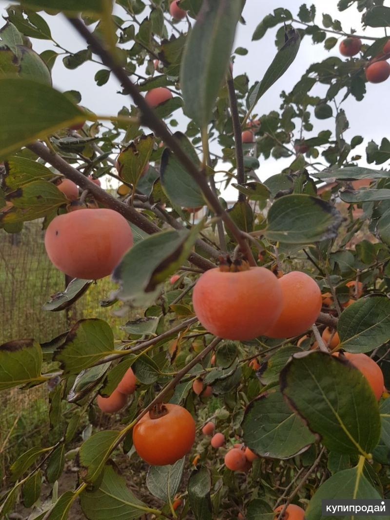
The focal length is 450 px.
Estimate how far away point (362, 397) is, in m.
0.395
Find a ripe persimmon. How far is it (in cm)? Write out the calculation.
Position in the image: (237, 302)
Edges: (193, 303), (281, 301)
Size in the image = sqrt((281 - 193)^2 + (303 - 301)^2) = 88 px
True size: about 7.1 cm
Distance from the camera = focal length * true size / size in the image = 450 * 7.1 / 88 = 36.3 cm
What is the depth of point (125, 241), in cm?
41.5
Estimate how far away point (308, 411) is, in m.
0.397
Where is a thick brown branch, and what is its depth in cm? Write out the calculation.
Position in the image: (162, 132)
Edges: (76, 18), (255, 263)
Size in the image = sqrt((255 - 76)^2 + (263 - 18)^2) = 303 px
True size: about 19.3 cm
Distance from the camera = focal length * true size / size in the image = 450 * 19.3 / 303 = 28.7 cm
